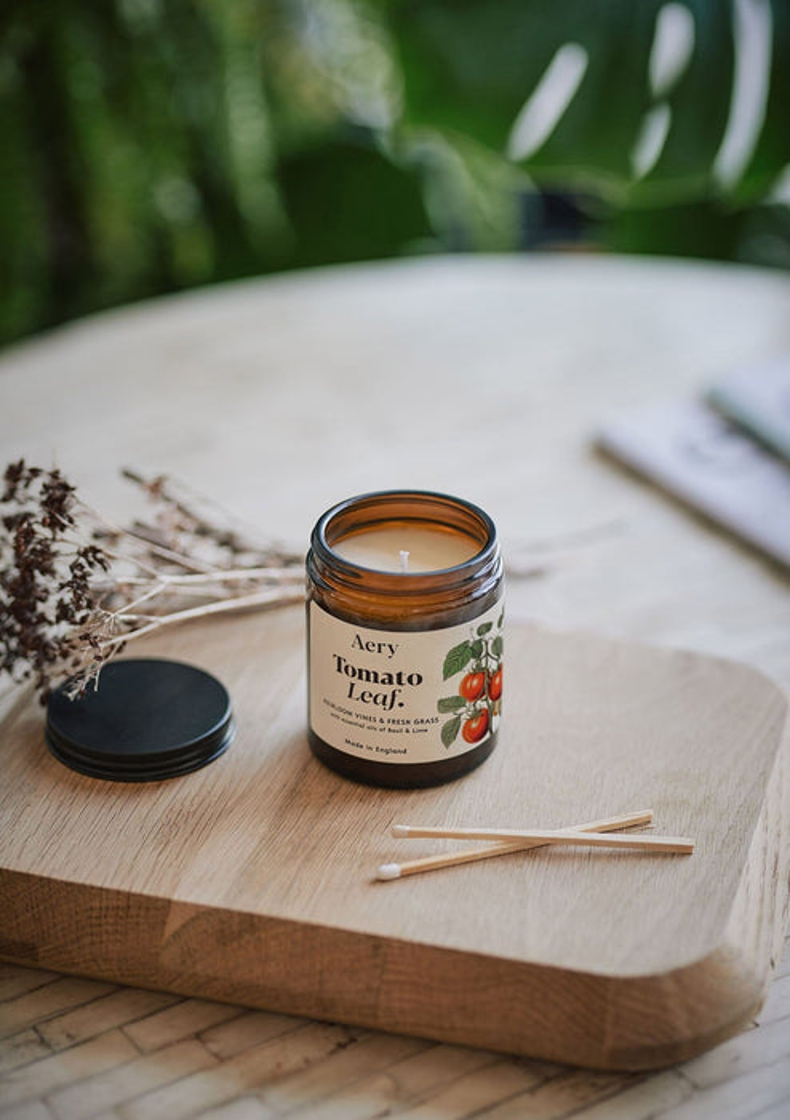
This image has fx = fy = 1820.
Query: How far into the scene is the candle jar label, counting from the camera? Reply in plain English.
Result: The z-distance from the camera to the candle jar label is 60.6 cm.
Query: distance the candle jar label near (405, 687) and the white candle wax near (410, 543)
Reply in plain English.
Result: The candle jar label near (405, 687) and the white candle wax near (410, 543) are 6.7 cm apart.
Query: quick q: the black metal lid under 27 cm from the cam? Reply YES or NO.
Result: NO
